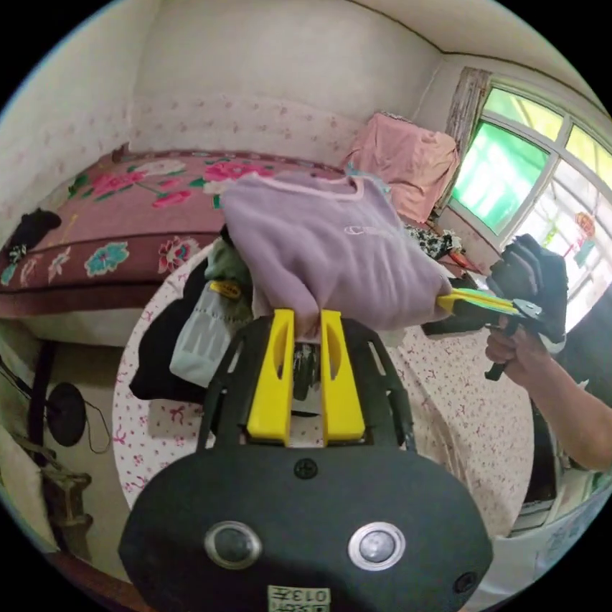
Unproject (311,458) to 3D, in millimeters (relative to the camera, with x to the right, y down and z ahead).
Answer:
(1, 43, 47)

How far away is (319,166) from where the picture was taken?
1857mm

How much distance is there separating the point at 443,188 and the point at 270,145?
1740 mm

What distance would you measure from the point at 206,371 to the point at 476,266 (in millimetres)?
1848

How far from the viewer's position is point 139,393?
0.581 ft

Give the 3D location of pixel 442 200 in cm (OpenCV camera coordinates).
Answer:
(124.8, -98.0, 146.6)

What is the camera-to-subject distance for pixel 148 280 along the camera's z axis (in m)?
0.51

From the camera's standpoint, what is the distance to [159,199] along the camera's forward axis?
2.504ft

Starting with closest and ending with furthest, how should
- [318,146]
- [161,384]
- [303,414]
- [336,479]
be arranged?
[336,479] → [161,384] → [303,414] → [318,146]

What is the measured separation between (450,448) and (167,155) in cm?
264.9

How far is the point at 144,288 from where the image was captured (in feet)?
1.69

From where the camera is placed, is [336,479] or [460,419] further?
[460,419]

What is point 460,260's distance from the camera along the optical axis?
1.13 meters

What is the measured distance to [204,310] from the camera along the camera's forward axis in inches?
9.48

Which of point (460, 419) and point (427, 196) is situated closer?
point (460, 419)

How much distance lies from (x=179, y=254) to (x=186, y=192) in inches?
21.79

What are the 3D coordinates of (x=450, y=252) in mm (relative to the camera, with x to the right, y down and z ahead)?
(1002, -376, 1164)

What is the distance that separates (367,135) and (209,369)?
2.46 meters

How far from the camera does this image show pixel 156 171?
104.8 centimetres

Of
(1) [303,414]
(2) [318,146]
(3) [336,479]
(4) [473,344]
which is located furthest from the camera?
(2) [318,146]

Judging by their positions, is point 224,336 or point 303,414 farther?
point 303,414

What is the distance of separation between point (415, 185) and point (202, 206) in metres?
1.62

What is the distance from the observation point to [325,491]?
0.129 feet
